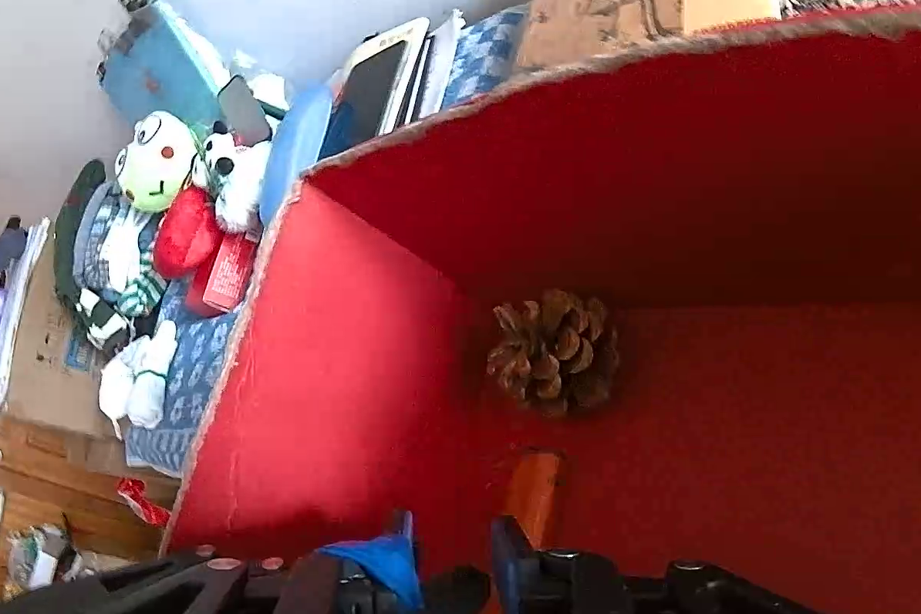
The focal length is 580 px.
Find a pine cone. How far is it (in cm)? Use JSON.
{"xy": [555, 356], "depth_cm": 20.5}
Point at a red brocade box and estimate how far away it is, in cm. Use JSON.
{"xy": [817, 220], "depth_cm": 13.2}
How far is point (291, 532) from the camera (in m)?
0.199
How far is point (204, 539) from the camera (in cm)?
17.3
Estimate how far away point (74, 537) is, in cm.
181.2
